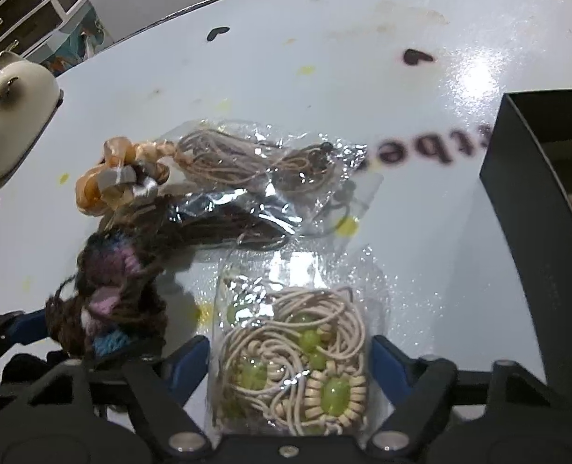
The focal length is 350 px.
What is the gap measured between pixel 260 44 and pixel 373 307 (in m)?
0.278

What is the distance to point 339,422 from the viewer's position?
11.6cm

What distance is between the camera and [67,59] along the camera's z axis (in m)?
0.696

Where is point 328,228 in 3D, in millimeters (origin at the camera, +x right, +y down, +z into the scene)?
(25, -2, 202)

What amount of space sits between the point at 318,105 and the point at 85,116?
278 mm

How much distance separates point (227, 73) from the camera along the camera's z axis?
0.990 ft

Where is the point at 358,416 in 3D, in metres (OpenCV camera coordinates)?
(0.027, 0.069, 0.116)

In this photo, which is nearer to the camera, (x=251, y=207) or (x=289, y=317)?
(x=289, y=317)

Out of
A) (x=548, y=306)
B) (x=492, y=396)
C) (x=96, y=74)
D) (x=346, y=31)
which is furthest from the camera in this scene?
(x=96, y=74)

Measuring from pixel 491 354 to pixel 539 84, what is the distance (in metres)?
0.229

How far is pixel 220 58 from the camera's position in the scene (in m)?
0.319

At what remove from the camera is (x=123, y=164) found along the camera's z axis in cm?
18.3

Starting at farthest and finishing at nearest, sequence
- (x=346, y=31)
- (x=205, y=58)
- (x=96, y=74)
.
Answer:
(x=96, y=74)
(x=205, y=58)
(x=346, y=31)

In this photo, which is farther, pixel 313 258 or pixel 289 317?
pixel 313 258

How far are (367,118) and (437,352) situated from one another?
0.535 feet

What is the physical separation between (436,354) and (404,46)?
0.838ft

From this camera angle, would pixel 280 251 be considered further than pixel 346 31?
No

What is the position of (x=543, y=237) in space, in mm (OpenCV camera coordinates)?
(119, 0, 129)

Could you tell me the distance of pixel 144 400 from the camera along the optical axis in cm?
6.5

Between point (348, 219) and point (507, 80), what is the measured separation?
0.190 meters

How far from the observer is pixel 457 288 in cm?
16.7

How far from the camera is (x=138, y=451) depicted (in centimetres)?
4.7

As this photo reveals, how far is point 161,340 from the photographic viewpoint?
0.559ft
